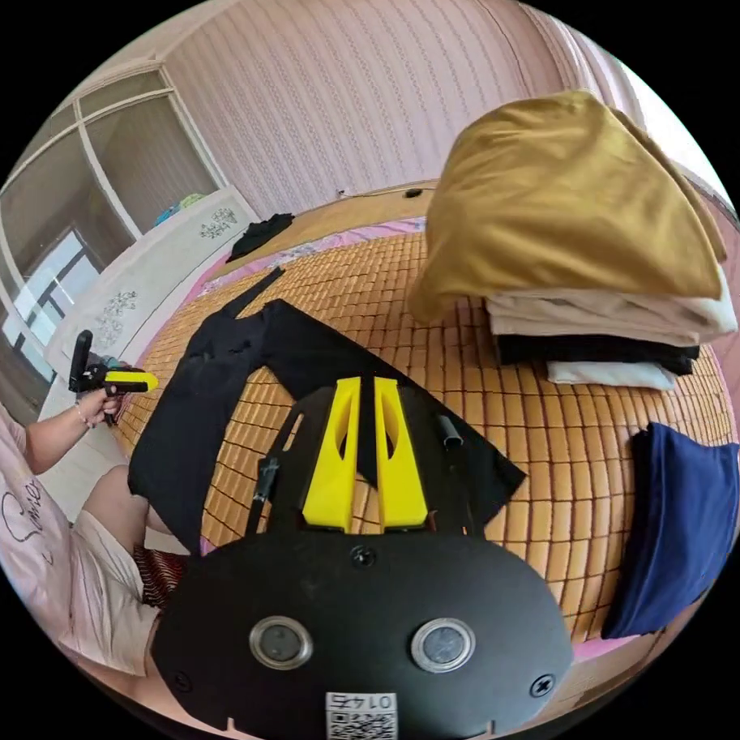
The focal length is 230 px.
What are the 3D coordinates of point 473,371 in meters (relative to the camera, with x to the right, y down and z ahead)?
(0.142, 0.001, 0.293)

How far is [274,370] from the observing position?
1.326 ft

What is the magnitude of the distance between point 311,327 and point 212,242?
59.71 inches

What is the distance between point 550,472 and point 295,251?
1030mm

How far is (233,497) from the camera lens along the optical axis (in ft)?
0.90

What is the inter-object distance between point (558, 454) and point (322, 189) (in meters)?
1.89

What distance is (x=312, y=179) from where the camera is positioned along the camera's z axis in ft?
4.18

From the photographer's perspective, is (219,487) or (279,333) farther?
(279,333)

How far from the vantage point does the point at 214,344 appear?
54.2cm

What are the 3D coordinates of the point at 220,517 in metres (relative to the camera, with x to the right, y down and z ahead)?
(-0.228, 0.223, 0.255)

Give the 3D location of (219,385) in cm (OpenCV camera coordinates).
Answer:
(-31.2, 3.0, 40.8)

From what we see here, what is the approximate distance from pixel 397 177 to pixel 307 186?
65.1 cm

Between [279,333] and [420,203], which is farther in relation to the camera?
[420,203]

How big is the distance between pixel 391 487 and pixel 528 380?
281 mm

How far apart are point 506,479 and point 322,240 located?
3.053ft

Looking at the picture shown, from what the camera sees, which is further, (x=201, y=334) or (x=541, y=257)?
(x=201, y=334)

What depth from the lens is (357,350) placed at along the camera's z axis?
1.223 ft

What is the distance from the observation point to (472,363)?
0.986 feet

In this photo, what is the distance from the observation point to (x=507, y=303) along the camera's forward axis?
186mm

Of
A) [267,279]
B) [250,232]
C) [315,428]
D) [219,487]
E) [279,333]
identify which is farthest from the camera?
[250,232]

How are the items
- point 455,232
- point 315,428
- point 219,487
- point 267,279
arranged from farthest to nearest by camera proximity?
point 267,279 > point 219,487 > point 455,232 > point 315,428

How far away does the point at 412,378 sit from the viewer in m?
0.32

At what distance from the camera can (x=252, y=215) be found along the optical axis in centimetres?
149.1
